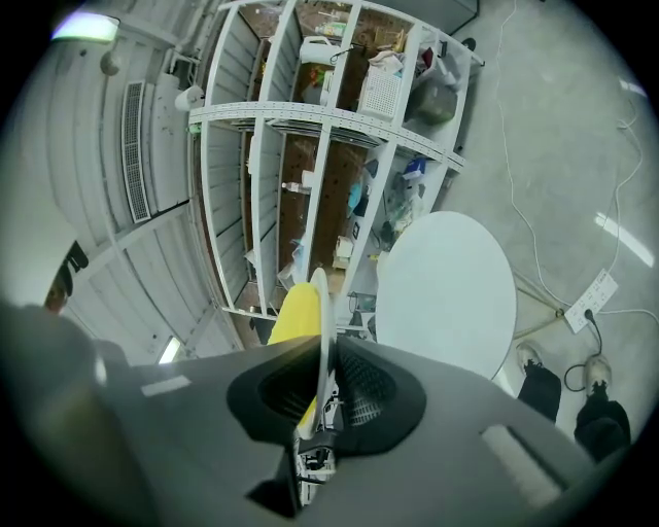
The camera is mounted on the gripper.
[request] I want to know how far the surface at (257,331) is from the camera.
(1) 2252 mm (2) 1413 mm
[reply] (1) 2252 mm
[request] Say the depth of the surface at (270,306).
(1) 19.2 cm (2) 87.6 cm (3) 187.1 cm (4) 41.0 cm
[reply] (3) 187.1 cm
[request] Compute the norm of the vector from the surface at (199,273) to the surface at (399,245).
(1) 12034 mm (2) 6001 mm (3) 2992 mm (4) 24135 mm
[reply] (3) 2992 mm
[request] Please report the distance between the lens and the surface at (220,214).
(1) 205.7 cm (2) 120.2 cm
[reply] (2) 120.2 cm
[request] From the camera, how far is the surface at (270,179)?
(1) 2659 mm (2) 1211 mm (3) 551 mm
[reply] (2) 1211 mm
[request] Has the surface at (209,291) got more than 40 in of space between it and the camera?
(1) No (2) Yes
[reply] (2) Yes
